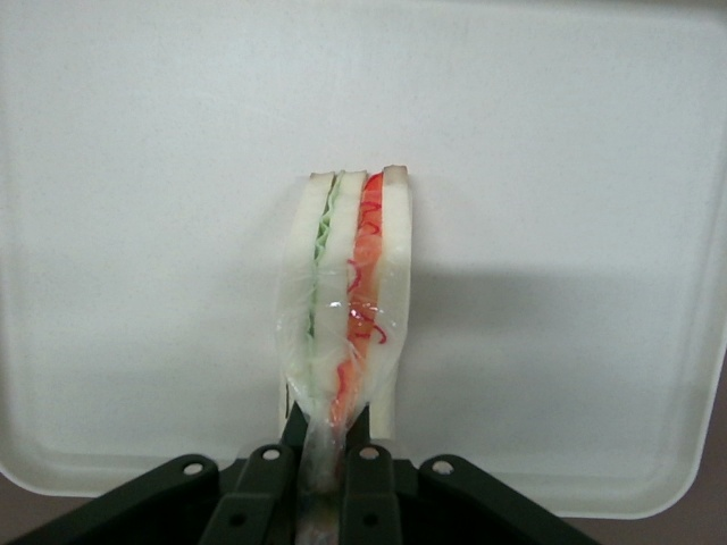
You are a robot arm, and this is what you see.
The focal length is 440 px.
Quick one: depth of pixel <130, 134>? Roughly is fine.
The depth is 0.21 metres.
Based on this photo, what's the distance between the tray seen at <136, 226> and the sandwich seen at <348, 299>? Roughly is fine.
Roughly 0.13 metres.
In this photo, does the tray seen at <136, 226> lie less than 0.42 metres from the point the shot was taken from?
Yep
how far away is the sandwich seen at <348, 299> from the camera in this shot
Roughly is fine.
It's 0.15 metres away.
Estimate the distance from the camera to pixel <181, 169>. Roughly is fine.
I'd say 0.21 metres.
Compare pixel <174, 286> with pixel <274, 503>: which one is closer to the camera?
Pixel <274, 503>, it seems.
